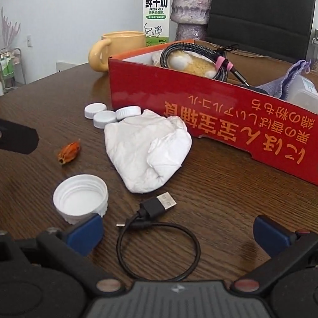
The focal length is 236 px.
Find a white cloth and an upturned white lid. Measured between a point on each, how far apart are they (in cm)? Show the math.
White cloth: pixel (147, 151), depth ≈ 20.2 cm
Upturned white lid: pixel (80, 202), depth ≈ 16.3 cm
Gap in the image plane ≈ 6.0 cm
Depth gap = 20.2 - 16.3 = 3.9 cm
Total distance = sqrt(gap in the image plane^2 + depth gap^2) = sqrt(6.0^2 + 3.9^2) = 7.2 cm
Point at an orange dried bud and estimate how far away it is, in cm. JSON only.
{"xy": [69, 152], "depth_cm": 20.7}
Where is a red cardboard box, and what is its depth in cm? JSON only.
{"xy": [242, 122], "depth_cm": 21.3}
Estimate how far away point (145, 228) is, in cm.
15.8
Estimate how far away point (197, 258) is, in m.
0.140
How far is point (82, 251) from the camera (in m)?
0.103
